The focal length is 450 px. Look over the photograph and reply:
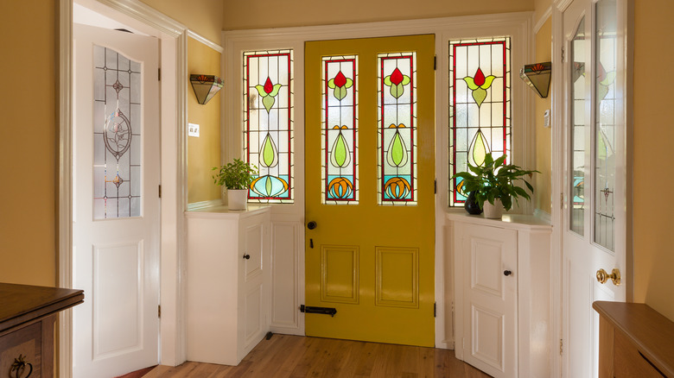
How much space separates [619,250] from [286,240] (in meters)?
2.45

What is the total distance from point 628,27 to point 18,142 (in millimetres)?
2390

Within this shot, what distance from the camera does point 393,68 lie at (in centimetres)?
343

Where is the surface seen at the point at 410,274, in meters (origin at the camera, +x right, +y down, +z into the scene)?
(0.56, 0.65, 3.41)

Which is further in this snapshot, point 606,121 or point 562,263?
point 562,263

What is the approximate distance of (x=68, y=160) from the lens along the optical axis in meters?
2.13

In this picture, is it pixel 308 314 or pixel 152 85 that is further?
pixel 308 314

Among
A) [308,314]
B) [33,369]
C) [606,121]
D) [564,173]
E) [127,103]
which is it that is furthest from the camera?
[308,314]

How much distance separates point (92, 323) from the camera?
2.78m

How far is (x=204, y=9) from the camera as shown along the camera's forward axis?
3.40 meters

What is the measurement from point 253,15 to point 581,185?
2.74 meters

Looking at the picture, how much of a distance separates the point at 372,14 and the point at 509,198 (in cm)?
172

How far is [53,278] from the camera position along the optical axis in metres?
2.06

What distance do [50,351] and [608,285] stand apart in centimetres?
199

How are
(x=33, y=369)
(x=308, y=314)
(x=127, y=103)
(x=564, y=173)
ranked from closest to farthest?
1. (x=33, y=369)
2. (x=564, y=173)
3. (x=127, y=103)
4. (x=308, y=314)

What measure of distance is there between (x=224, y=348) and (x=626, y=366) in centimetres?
250

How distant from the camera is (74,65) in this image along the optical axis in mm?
2777

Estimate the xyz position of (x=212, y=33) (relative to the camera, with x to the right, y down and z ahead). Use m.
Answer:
(-0.98, -1.22, 3.52)

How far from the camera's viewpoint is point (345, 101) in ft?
11.5

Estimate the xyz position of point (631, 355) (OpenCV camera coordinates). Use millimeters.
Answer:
(786, 447, 1199)

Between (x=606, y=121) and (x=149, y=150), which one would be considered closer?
(x=606, y=121)

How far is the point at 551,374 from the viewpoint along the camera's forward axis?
2.66m

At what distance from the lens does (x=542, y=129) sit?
2.99 m
